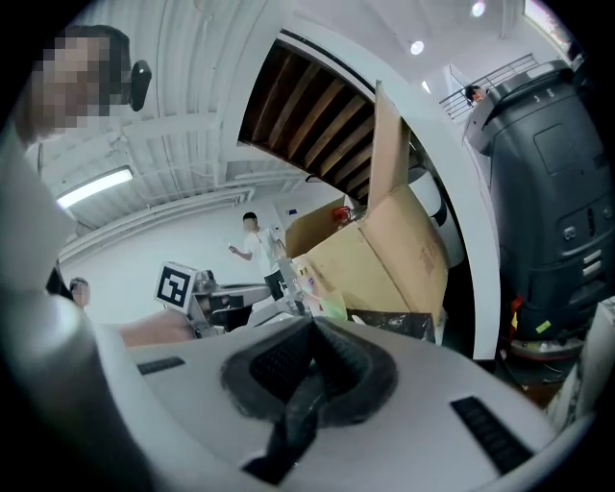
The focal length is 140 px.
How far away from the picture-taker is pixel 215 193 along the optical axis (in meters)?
2.076

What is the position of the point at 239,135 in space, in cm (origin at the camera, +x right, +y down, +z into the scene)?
(-93.4, -139.9, 150.2)

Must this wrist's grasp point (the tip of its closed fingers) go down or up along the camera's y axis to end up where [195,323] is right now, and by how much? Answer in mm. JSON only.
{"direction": "down", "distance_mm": 71}

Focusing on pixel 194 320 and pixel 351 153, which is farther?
pixel 351 153

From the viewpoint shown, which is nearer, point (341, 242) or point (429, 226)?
point (341, 242)

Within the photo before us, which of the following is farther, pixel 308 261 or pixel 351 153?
pixel 351 153

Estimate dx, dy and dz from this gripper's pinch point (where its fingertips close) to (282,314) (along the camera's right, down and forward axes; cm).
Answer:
(-16.5, 34.9, 66.4)

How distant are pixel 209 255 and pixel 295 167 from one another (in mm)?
2316

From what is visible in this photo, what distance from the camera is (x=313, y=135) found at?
1.559 meters

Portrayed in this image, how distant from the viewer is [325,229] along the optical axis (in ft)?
2.920

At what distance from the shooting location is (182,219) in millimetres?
2031

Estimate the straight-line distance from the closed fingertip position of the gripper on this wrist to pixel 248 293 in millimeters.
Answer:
155

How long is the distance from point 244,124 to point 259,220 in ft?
5.816

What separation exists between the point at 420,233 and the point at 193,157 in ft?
8.332

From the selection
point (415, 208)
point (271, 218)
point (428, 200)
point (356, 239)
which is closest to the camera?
point (356, 239)

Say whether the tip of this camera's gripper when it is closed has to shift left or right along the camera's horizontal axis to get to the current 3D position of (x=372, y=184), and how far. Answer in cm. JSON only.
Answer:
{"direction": "right", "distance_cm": 12.1}

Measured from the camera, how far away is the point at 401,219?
39.5 cm

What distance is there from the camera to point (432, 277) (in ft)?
1.245

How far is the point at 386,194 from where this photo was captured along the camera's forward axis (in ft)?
1.293

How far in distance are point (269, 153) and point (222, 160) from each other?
0.645 meters

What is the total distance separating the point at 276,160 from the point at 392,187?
2.389 metres

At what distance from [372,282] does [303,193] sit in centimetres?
358.3

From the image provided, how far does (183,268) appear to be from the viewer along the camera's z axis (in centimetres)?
17.4

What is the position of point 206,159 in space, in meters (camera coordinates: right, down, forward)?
(-1.513, -1.217, 1.623)

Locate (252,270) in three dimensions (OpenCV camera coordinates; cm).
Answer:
(-109.4, 48.1, 251.4)

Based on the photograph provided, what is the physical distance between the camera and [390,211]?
1.245 ft

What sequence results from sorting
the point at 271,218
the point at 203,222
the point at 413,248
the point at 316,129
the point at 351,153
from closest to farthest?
1. the point at 413,248
2. the point at 316,129
3. the point at 351,153
4. the point at 203,222
5. the point at 271,218
